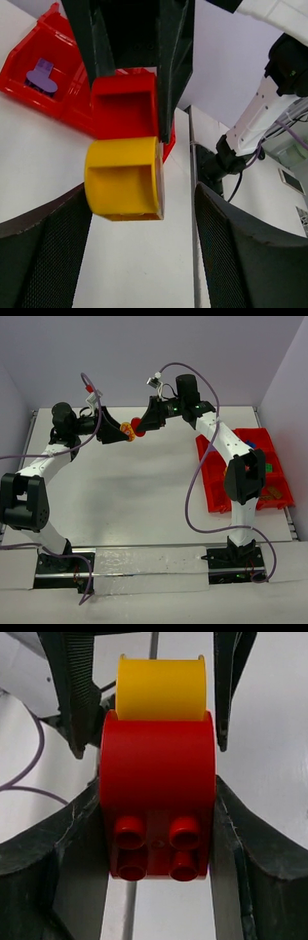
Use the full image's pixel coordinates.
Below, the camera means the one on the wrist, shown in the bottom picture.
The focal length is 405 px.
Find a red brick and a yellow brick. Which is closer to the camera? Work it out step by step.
Red brick: pixel (157, 785), depth ≈ 11.1 cm
Yellow brick: pixel (161, 687), depth ≈ 13.2 cm
Compare the depths: 11.1 < 13.2
Closer: red brick
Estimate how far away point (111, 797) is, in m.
0.111
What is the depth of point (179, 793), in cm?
11.2
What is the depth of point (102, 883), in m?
0.116
